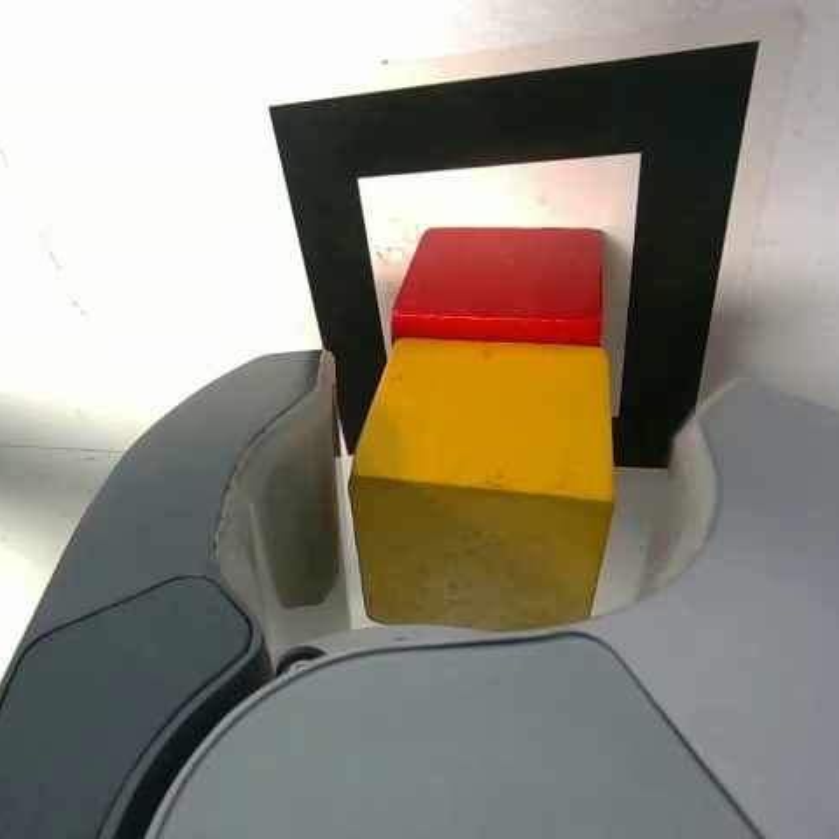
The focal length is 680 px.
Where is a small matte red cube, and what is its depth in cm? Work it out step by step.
Position in the image: (481, 284)
Endpoints: (401, 287), (600, 287)
Size in pixels = 600 - 401 = 199 px
Real size ≈ 4.0 cm
Depth = focal length · real size / size in pixels = 680 · 4.0 / 199 = 13.7 cm
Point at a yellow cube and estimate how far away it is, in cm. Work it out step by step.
Position in the image: (481, 471)
Endpoints: (352, 480), (612, 491)
Size in pixels = √((612 - 352)² + (491 - 480)²) = 260 px
Real size ≈ 4.0 cm
Depth = focal length · real size / size in pixels = 680 · 4.0 / 260 = 10.5 cm
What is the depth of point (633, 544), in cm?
21.1
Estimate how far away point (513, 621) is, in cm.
12.3
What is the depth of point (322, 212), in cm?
16.9
